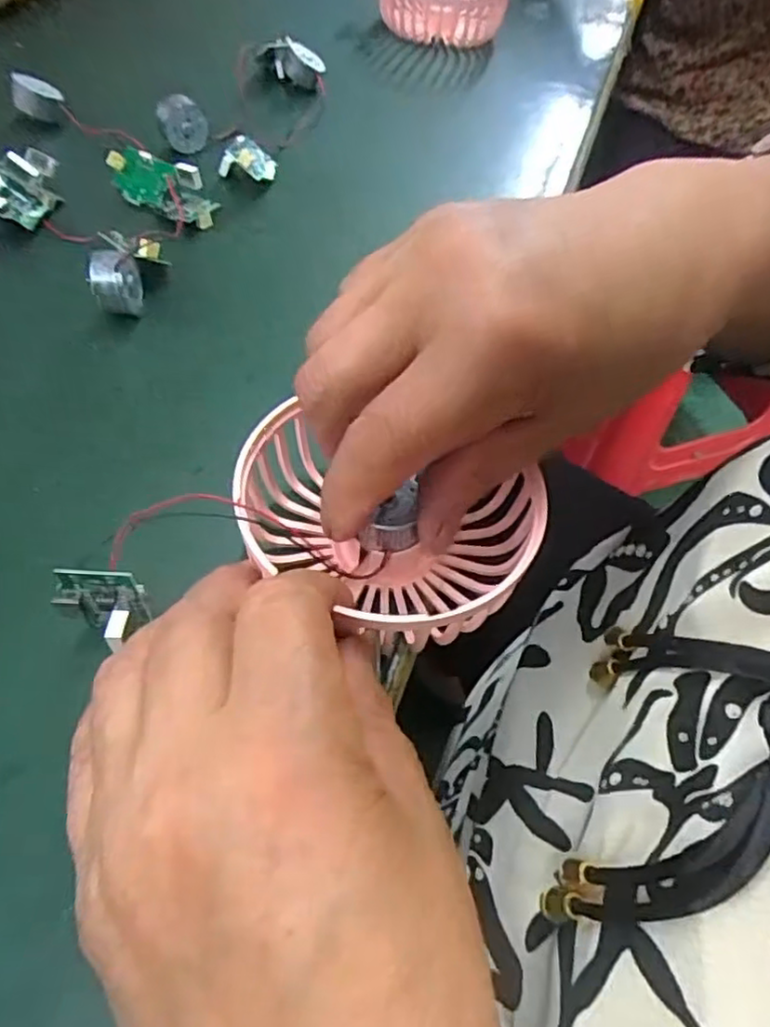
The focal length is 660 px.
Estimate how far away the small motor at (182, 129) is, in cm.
33.9
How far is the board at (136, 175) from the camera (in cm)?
31.2
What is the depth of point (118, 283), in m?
0.259
